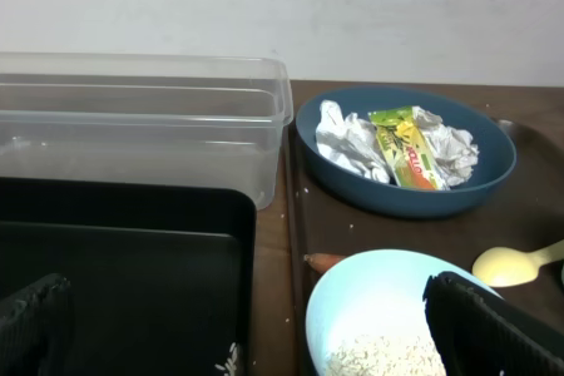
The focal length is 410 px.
Q1. Pushed sideways the long way to the frame's border, which border does the bowl seen at (384, 198) hit, right or left?
A1. Left.

Q2. Which half of a non-mirrored copy of this photo contains the part of the black tray seen at (149, 245), left or right?
A2. Left.

